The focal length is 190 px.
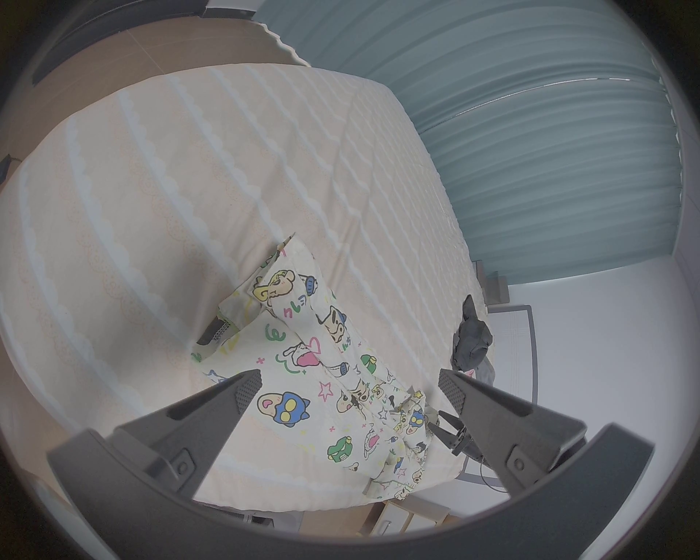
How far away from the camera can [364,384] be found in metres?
0.25

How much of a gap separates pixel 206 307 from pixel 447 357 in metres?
0.71

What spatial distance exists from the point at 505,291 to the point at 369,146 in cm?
197.4

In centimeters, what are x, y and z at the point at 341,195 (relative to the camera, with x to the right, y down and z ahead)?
(-1.4, -14.9, 31.9)

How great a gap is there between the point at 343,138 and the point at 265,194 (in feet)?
0.85

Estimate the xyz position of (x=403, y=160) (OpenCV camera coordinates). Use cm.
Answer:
(19.6, -43.1, 60.0)

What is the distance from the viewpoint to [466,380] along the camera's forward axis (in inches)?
2.77

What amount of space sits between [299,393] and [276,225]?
0.650 ft

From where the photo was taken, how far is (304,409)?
18.3cm

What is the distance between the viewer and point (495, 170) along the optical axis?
100.2 cm

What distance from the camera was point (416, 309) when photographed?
0.46 meters

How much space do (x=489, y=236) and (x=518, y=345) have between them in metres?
0.97

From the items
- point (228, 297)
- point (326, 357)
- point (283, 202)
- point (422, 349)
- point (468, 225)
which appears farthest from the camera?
point (468, 225)

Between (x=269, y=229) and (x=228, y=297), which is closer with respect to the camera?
(x=228, y=297)

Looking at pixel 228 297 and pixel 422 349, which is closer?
pixel 228 297

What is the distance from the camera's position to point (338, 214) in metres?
0.30

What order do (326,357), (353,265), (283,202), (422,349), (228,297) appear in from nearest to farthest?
1. (228,297)
2. (326,357)
3. (283,202)
4. (353,265)
5. (422,349)

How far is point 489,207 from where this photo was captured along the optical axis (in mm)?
1220

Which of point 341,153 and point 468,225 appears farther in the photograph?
point 468,225

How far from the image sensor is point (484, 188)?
1135 millimetres

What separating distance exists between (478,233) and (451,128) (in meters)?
0.89

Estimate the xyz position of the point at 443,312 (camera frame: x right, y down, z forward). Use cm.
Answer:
(33.1, 11.7, 62.4)

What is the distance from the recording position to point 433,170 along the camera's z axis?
935 mm
